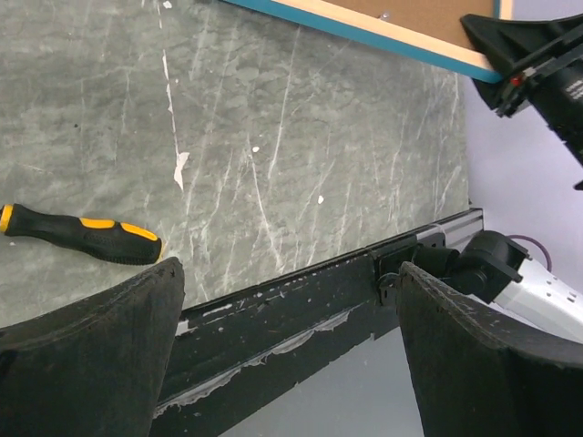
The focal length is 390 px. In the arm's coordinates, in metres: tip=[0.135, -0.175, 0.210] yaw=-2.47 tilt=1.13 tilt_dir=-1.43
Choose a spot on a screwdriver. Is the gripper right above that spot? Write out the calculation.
Screwdriver: pixel (120, 243)
Spot straight below the gripper: (111, 245)
Error right in the picture ≈ 0.006 m
Error up in the picture ≈ 0.001 m
Picture right, in the arm's axes = (cos(yaw), sin(yaw)) = (cos(-2.47), sin(-2.47)) = (-0.783, -0.622)
Picture up, in the arm's axes = (-sin(yaw), cos(yaw)) = (0.622, -0.783)
Move = error right × picture right + error up × picture up = 0.006 × (-0.783, -0.622) + 0.001 × (0.622, -0.783) = (-0.004, -0.005) m
Goal = tip + move = (0.135, -0.175) + (-0.004, -0.005) = (0.131, -0.180) m
Length of the move = √((-0.004)² + (-0.005)²) = 0.006 m
Lined up (within 0.02 m)? 0.006 < 0.02, so yes
